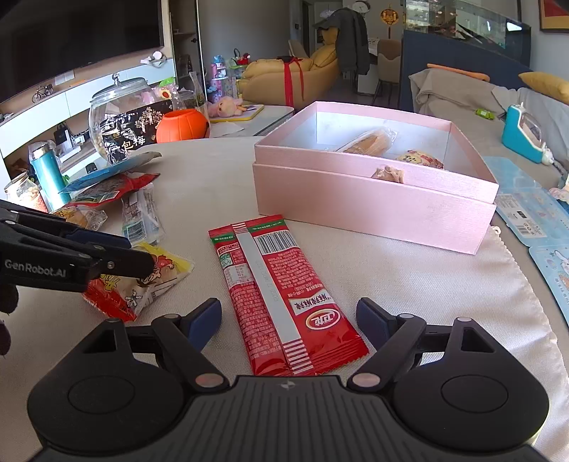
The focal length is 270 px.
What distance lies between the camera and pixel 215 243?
7.88 inches

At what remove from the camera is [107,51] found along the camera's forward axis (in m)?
1.347

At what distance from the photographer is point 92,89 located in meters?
1.345

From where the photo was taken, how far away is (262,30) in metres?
3.416

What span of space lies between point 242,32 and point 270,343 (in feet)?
13.653

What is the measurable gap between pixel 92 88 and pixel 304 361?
7.127 feet

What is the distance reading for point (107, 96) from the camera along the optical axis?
2.086ft

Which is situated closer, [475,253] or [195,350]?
[195,350]

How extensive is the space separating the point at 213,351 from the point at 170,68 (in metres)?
2.585

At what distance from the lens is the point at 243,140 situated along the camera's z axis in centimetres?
40.7

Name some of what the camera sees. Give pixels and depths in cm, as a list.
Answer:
- open pink box (373, 203): 19.0 cm
- long red wafer packet (281, 292): 15.6 cm

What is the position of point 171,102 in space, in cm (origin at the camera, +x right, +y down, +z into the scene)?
(-34.0, -38.8, 68.1)

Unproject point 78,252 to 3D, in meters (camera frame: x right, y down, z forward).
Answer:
(-0.108, 0.010, 0.108)

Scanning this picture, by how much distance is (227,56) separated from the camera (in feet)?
9.675

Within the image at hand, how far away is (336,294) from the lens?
0.164m

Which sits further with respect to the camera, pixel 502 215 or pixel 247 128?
pixel 247 128

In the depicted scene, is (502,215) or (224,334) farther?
(502,215)

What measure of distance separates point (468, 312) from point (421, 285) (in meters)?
0.040
